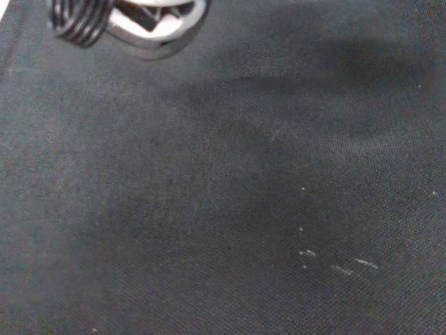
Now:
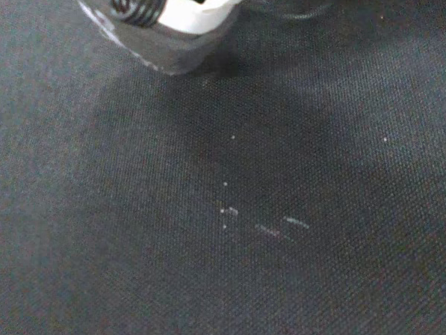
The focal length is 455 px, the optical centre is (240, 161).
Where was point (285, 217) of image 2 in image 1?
[357, 259]
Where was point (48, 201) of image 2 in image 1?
[145, 243]
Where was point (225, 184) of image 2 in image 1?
[300, 229]
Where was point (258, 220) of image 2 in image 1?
[333, 261]
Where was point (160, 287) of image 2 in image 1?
[255, 318]
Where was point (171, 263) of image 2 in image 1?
[262, 298]
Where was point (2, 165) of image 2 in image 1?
[97, 210]
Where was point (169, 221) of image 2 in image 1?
[255, 261]
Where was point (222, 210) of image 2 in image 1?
[301, 252]
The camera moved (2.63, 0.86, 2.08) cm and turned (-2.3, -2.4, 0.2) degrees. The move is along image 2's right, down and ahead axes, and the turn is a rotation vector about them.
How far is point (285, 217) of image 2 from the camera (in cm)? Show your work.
Same point in image 1: (357, 259)
Lens distortion: small
Corrected for the turn = (357, 259) rotated by (2.3, 2.4, -0.2) degrees = (377, 241)
Disparity in x = 377 - 285 = 92 px
Pixels from centre = 377 - 240 = 137 px
Depth = (focal length × move right - pixels from centre × move ahead) / disparity = (455 × 2.63 - 137 × 2.08) / 92 = (1196.65 - 284.96) / 92 = 911.69 / 92 = 9.9 cm
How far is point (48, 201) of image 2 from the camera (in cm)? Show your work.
Same point in image 1: (145, 243)
Lens distortion: small
Corrected for the turn = (145, 243) rotated by (2.3, 2.4, -0.2) degrees = (166, 224)
Disparity in x = 166 - 48 = 118 px
Pixels from centre = 166 - 240 = -74 px
Depth = (focal length × move right - pixels from centre × move ahead) / disparity = (455 × 2.63 - (-74) × 2.08) / 118 = (1196.65 - (-153.92)) / 118 = 1350.57 / 118 = 11.4 cm
